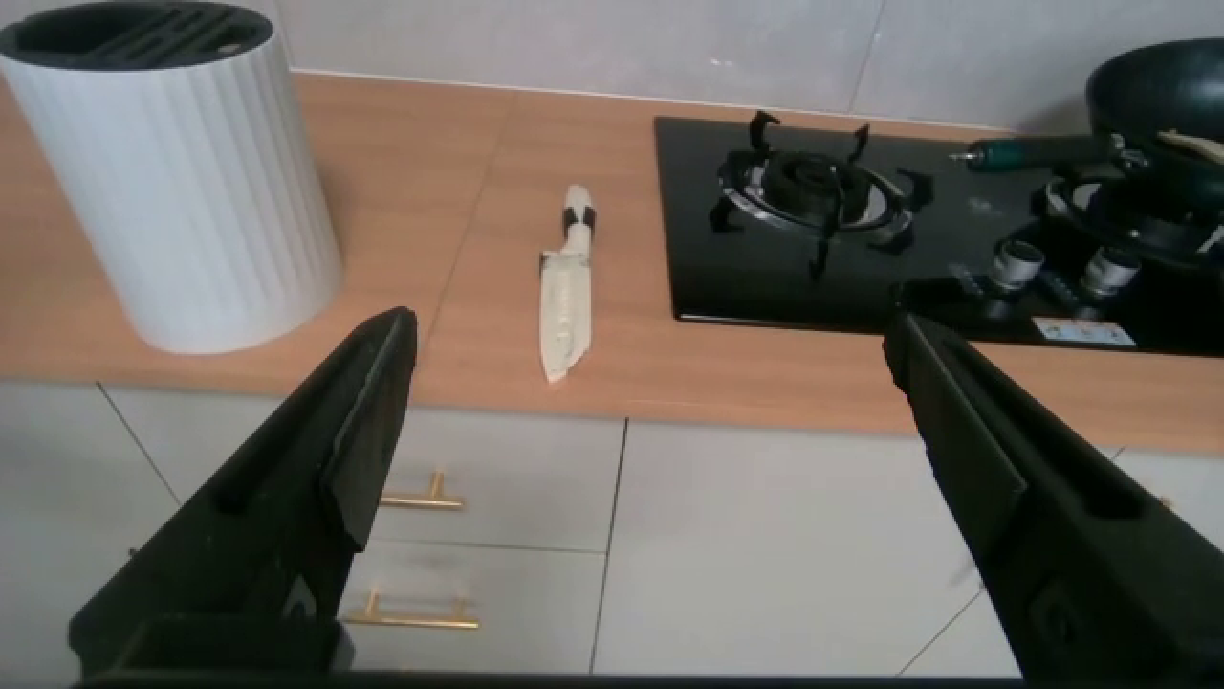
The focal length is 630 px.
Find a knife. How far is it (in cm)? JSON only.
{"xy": [567, 303], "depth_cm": 51.6}
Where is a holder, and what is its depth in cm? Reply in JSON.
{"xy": [173, 173], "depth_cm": 36.7}
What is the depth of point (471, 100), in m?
0.829
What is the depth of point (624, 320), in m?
0.527
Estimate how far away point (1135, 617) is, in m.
0.070
